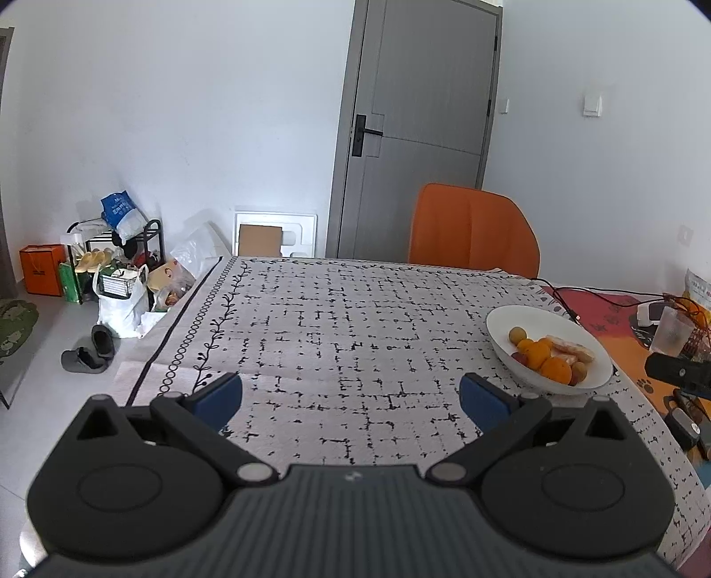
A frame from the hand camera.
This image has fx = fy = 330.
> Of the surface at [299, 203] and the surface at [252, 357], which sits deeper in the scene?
The surface at [299, 203]
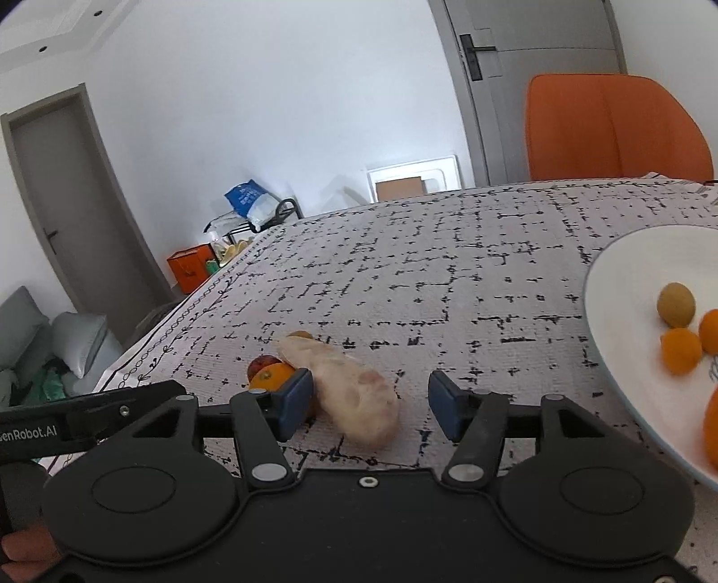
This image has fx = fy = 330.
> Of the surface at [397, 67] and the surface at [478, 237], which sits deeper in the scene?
The surface at [397, 67]
